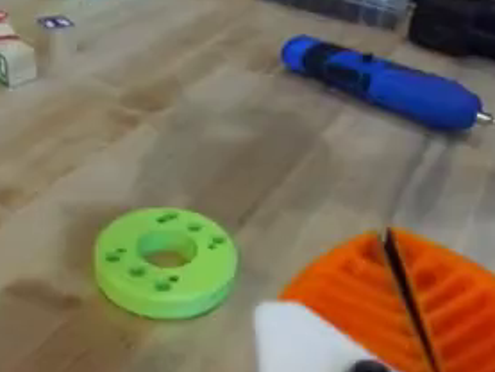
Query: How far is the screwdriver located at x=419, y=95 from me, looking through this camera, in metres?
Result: Depth: 0.600 m.
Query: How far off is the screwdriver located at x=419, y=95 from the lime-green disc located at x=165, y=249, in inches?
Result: 12.1 in
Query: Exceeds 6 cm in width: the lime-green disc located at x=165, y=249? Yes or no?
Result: yes
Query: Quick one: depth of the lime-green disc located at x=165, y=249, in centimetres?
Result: Estimated at 42.8 cm.
